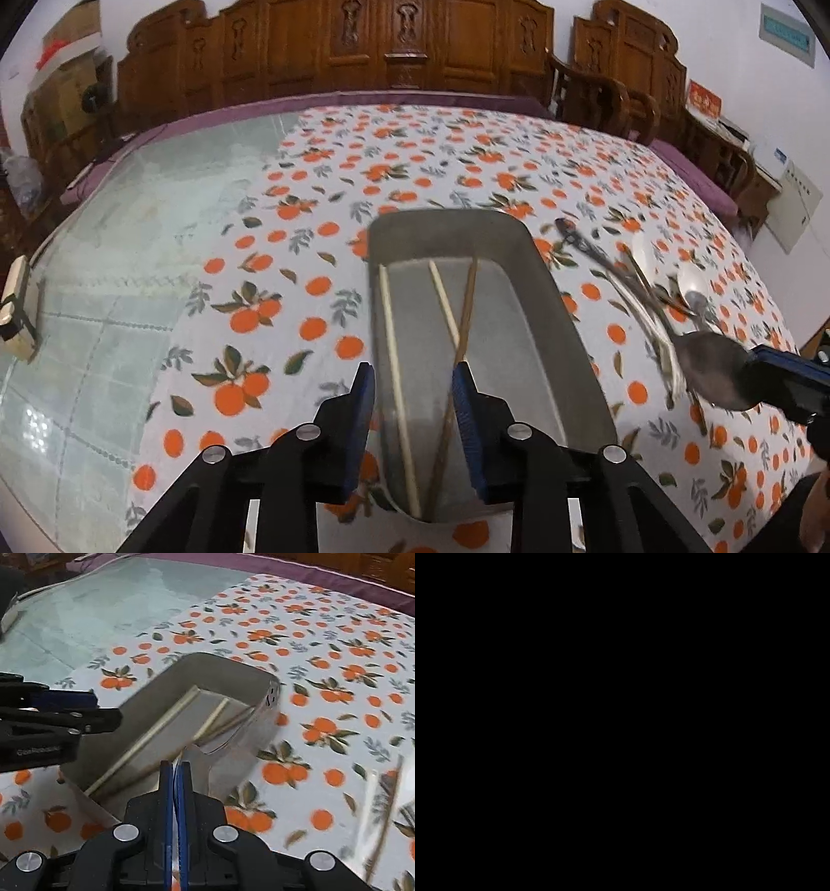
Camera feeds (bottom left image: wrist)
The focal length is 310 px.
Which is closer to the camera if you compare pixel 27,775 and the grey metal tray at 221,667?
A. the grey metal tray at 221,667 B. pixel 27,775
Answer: B.
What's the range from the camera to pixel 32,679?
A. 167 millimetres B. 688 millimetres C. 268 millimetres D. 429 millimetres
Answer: D.
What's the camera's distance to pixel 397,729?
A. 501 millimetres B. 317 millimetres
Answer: B.
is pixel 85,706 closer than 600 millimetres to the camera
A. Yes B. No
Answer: A.
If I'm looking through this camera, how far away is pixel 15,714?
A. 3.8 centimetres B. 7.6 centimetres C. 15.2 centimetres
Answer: C.
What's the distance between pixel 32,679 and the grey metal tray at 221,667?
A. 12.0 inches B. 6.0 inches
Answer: A.
